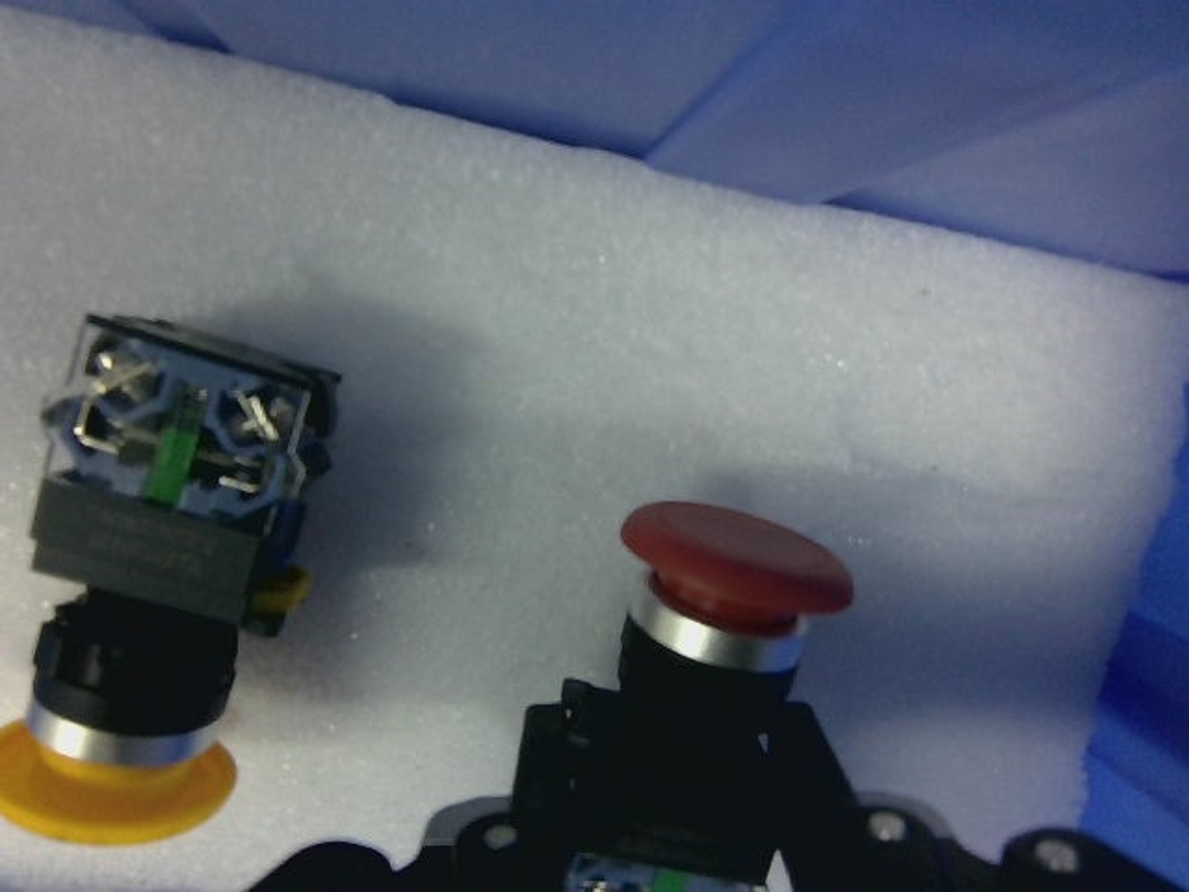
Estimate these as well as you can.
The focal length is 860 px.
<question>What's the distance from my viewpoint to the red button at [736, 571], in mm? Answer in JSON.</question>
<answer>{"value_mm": 134}</answer>
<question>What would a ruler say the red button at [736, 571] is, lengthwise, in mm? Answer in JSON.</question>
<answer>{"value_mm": 37}</answer>
